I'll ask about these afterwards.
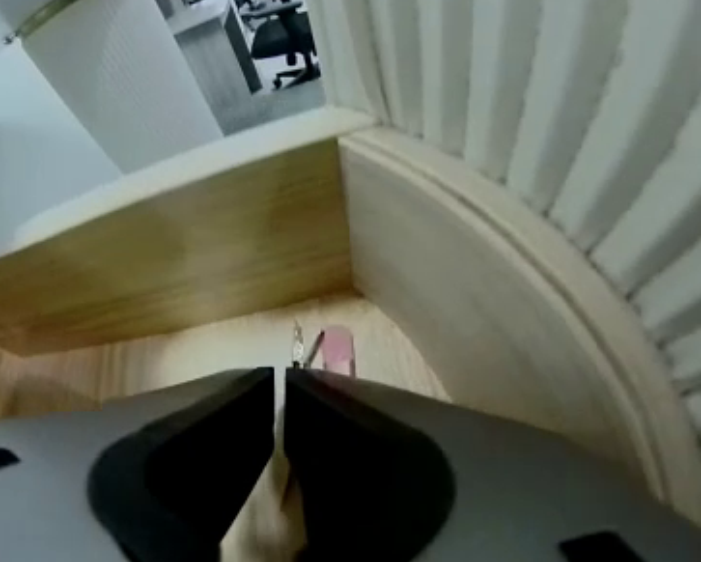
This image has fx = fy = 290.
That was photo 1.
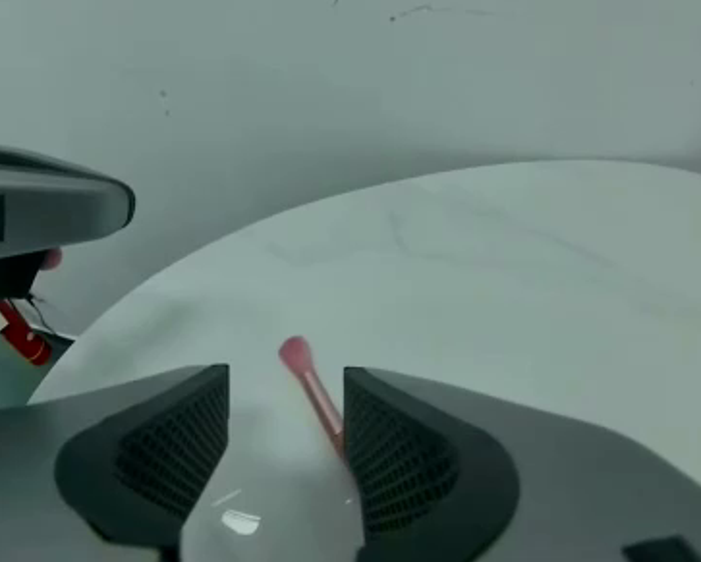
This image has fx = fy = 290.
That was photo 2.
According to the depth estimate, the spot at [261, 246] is 27.9 cm from the camera.
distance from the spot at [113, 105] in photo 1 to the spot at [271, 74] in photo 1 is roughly 180.7 cm
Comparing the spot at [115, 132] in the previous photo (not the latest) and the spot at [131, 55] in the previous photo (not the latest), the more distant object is the spot at [115, 132] in the previous photo (not the latest).
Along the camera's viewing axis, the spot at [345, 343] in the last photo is 21.4 cm out.
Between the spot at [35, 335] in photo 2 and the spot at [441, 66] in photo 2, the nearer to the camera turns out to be the spot at [441, 66] in photo 2.
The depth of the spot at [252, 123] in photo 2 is 32.0 cm.
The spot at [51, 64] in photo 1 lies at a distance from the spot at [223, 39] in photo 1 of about 98.4 cm.
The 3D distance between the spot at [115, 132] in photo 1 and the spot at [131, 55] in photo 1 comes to 17.1 cm.
